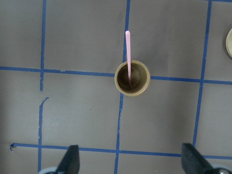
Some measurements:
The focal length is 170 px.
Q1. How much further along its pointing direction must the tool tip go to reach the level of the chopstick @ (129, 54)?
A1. 19 centimeters

